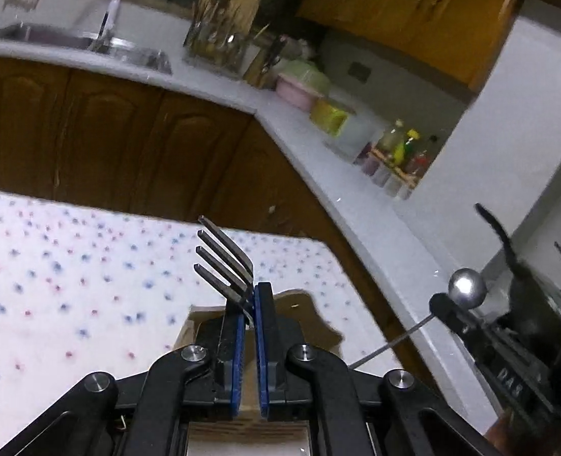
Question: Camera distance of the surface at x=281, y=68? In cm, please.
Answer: Approx. 149.4 cm

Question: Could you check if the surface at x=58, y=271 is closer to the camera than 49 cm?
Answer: Yep

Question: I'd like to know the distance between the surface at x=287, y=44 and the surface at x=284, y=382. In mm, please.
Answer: Approx. 1825 mm

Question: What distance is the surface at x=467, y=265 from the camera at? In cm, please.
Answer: Approx. 74.9 cm

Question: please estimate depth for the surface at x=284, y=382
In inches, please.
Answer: Approx. 3.0 in

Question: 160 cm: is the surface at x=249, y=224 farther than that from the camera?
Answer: Nope

